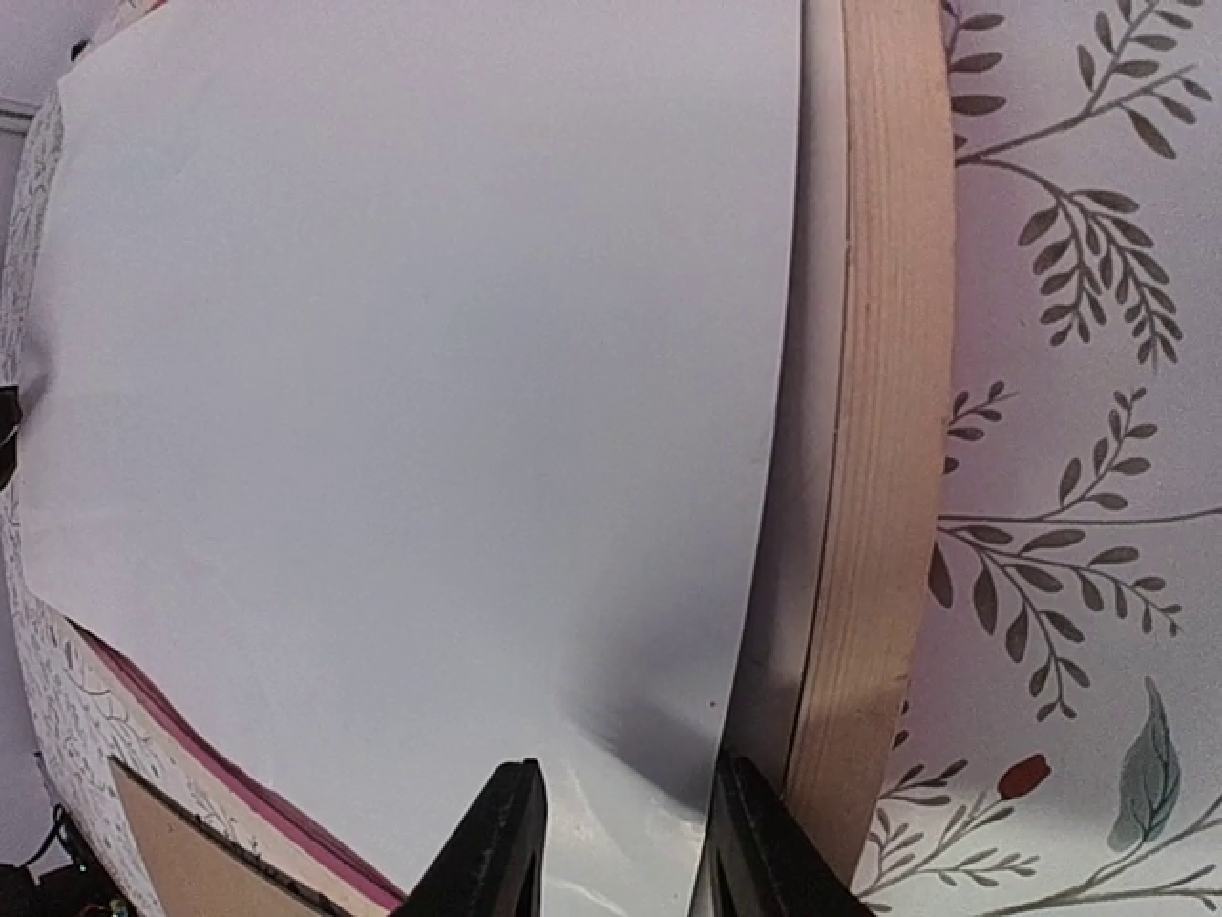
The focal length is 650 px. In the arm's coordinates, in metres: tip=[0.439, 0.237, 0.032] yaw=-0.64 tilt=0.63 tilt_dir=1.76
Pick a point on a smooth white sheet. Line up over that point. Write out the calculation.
Smooth white sheet: pixel (401, 358)
Where the gripper would land: (677, 735)
Gap right in the picture ≈ -0.065 m
Gap up in the picture ≈ 0.074 m
Picture right, in the arm's axes = (cos(yaw), sin(yaw)) = (cos(-0.64), sin(-0.64)) = (0.802, -0.597)
Picture up, in the arm's axes = (-sin(yaw), cos(yaw)) = (0.597, 0.802)
Move = gap right × picture right + gap up × picture up = -0.065 × (0.802, -0.597) + 0.074 × (0.597, 0.802) = (-0.008, 0.098) m
Target = tip + move = (0.439, 0.237) + (-0.008, 0.098) = (0.431, 0.335) m
Distance to move = √((-0.008)² + 0.098²) = 0.098 m
Lined up already (within 0.02 m)? 0.098 ≥ 0.02, so no
